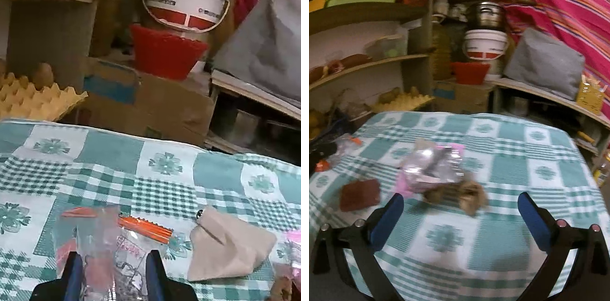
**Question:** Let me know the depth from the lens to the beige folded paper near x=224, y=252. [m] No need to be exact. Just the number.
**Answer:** 0.25

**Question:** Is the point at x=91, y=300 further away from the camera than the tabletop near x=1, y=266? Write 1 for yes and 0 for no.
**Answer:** 0

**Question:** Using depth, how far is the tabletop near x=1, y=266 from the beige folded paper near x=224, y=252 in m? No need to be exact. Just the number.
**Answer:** 0.20

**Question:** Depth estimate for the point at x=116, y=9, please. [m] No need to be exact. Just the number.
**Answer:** 0.89

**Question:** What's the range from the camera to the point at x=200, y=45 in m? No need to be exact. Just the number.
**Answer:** 0.78

